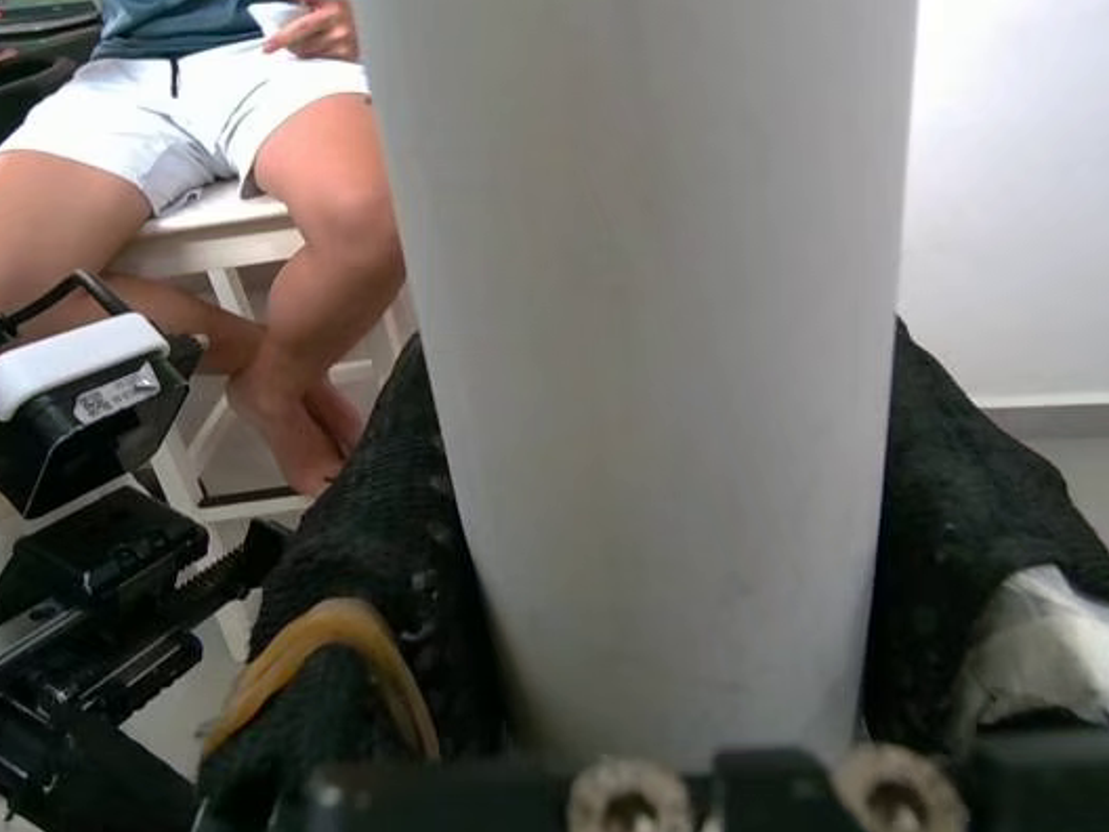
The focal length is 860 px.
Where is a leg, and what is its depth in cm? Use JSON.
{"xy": [318, 160], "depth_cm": 84.5}
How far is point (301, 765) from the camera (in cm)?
6.0
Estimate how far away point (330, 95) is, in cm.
88.1
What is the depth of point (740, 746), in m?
0.064
